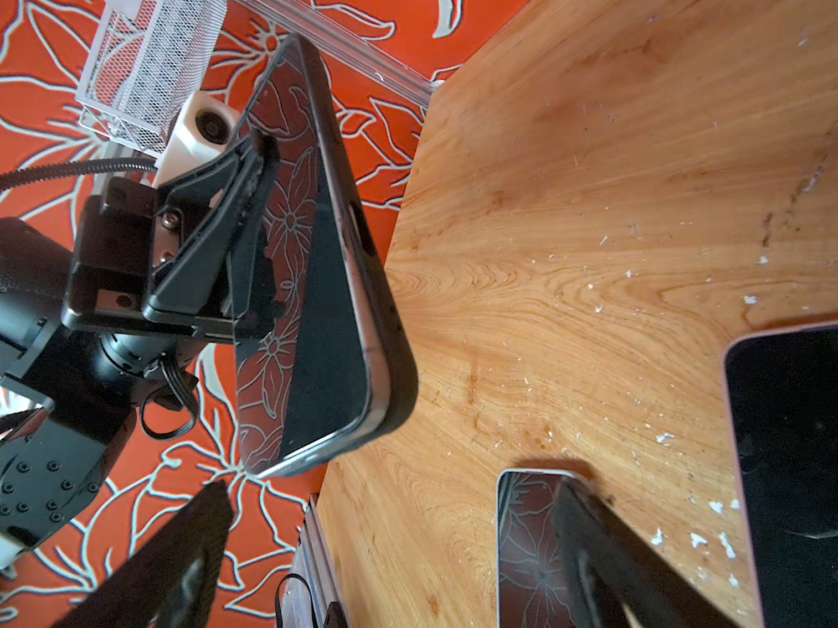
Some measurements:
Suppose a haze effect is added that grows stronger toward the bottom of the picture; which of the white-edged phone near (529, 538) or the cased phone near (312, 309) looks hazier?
The white-edged phone
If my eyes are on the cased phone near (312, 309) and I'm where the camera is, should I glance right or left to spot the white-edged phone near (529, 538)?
Right
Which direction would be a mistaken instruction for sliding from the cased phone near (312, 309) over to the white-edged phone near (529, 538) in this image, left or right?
Left
